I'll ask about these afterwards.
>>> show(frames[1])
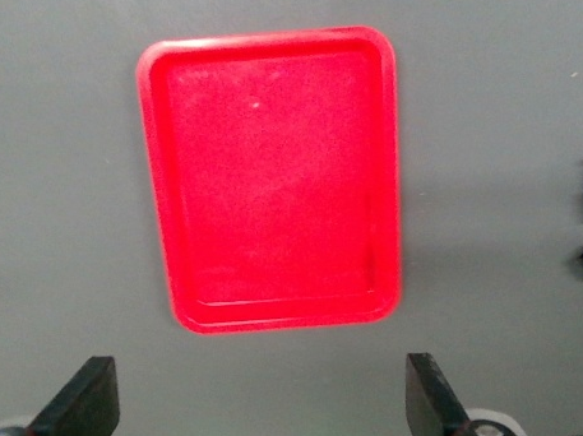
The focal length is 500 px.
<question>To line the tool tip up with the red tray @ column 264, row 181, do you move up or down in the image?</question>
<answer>up</answer>
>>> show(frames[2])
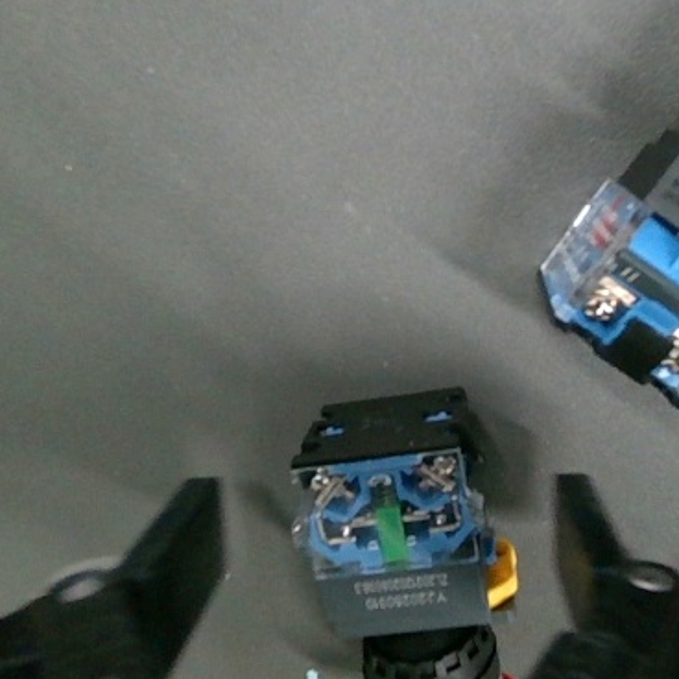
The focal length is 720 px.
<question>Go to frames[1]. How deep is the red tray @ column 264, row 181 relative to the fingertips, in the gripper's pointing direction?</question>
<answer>40.8 centimetres</answer>
